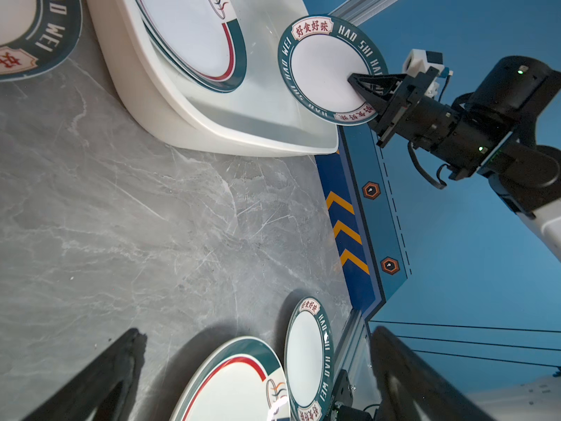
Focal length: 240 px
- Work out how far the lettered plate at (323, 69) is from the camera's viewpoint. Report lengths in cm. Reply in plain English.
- It's about 36.6 cm away.
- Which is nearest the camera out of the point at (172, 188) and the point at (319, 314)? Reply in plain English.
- The nearer one is the point at (172, 188).
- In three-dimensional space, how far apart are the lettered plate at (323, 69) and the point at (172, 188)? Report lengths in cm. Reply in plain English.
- That's roughly 28.1 cm.
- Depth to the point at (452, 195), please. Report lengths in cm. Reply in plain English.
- It's about 59.0 cm away.
